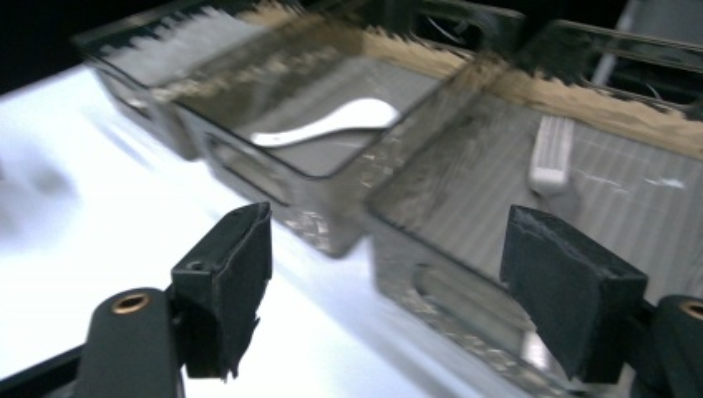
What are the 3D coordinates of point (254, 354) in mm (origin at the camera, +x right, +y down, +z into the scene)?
(-55, 89, 206)

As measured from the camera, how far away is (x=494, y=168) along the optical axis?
288mm

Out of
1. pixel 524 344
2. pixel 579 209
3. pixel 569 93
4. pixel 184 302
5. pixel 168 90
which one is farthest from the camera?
pixel 569 93

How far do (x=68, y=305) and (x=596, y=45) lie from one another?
43.4 cm

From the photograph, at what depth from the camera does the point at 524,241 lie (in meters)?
0.088

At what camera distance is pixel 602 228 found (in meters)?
0.242

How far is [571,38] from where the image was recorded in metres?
0.296

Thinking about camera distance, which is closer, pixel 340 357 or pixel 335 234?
pixel 340 357

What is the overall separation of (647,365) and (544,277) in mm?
23

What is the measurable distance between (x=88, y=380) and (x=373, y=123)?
30.2cm

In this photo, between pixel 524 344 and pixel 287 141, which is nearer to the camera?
pixel 524 344

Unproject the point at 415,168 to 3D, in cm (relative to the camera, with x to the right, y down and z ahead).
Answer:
(3.6, -1.7, 20.3)

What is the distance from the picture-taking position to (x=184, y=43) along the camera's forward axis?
0.425 meters

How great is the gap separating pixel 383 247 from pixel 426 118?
0.100 metres

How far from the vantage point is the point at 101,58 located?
0.328 meters

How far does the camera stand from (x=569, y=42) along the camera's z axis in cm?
29.7

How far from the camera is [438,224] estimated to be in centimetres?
25.5

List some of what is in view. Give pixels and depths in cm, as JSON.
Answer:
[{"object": "spoon", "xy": [327, 126], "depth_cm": 33.0}, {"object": "pale utensil handle", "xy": [551, 153], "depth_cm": 28.1}]
